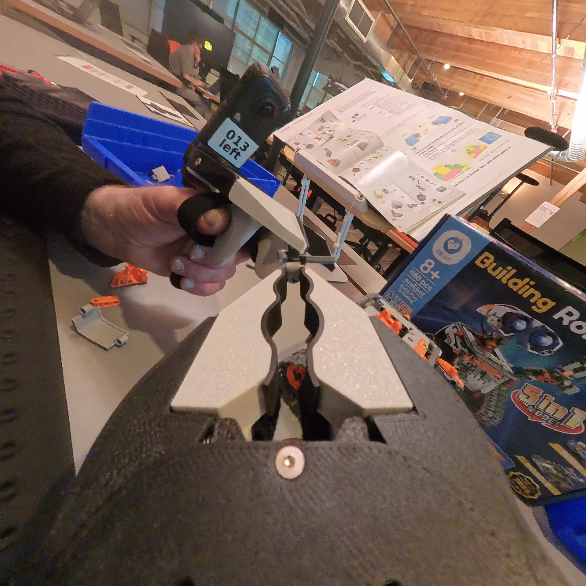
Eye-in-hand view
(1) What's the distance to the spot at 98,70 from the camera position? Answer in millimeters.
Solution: 1095 millimeters
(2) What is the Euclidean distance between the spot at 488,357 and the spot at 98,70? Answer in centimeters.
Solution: 173 centimeters
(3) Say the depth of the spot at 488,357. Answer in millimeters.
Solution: 318 millimeters
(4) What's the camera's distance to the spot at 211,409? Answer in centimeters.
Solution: 6 centimeters
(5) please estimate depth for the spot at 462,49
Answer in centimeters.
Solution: 460 centimeters
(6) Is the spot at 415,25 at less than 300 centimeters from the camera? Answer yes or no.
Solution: no
